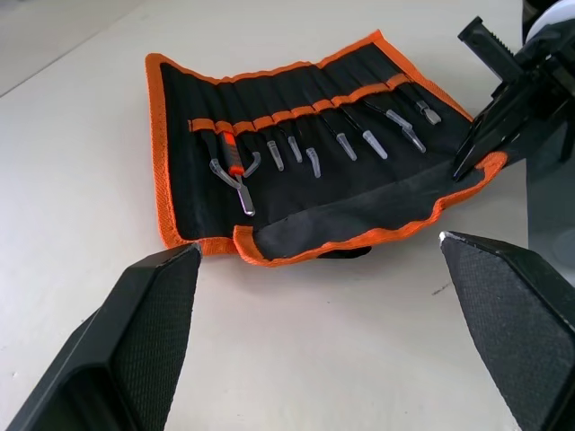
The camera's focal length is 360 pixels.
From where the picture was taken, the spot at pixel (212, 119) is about 240 mm away.
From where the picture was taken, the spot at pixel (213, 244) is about 184 mm away.
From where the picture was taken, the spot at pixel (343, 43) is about 299 mm away.
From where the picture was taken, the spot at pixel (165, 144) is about 209 mm away.
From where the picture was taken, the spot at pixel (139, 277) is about 70 mm away.
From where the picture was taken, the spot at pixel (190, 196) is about 199 mm away.
